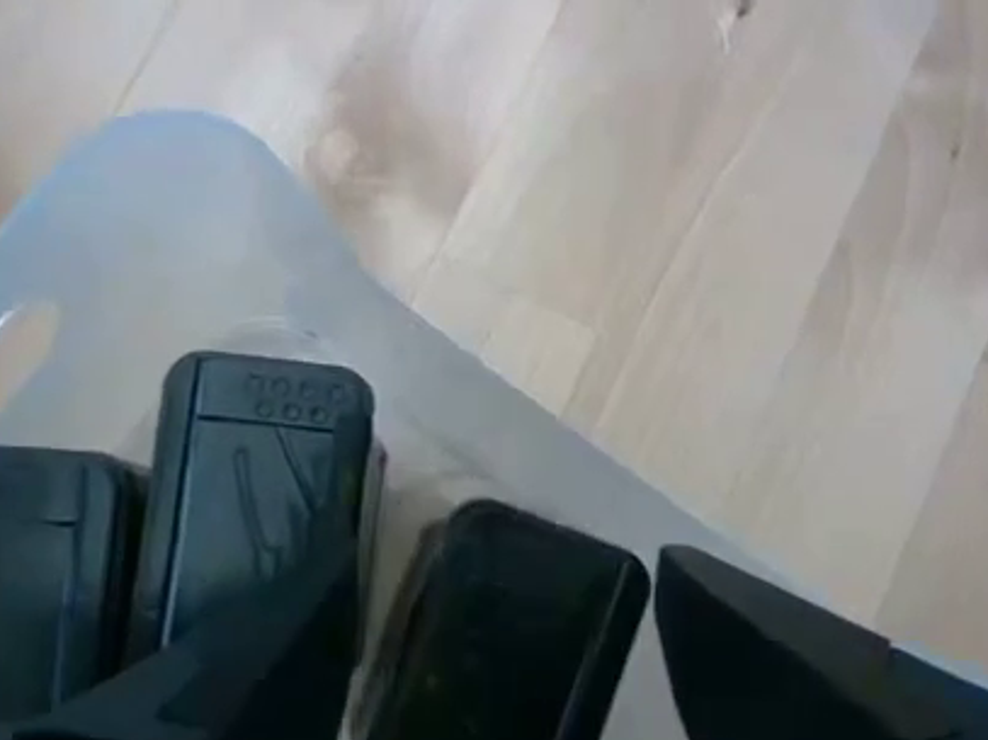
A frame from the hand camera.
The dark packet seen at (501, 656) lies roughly 0.5 inches from the fingertips.
